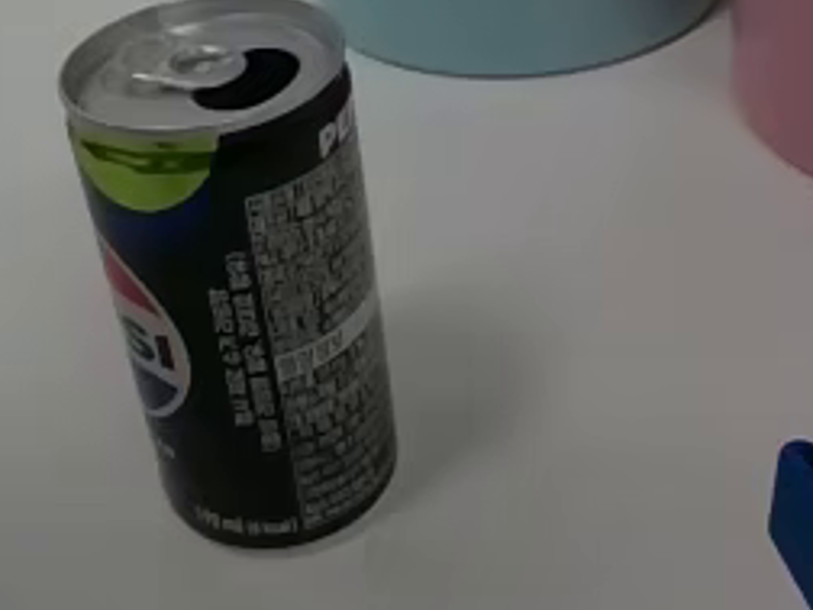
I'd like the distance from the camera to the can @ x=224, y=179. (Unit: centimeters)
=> Roughly 21.2 centimeters.
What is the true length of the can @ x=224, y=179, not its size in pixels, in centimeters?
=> Roughly 11.1 centimeters.
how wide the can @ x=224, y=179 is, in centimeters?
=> Roughly 4.8 centimeters.
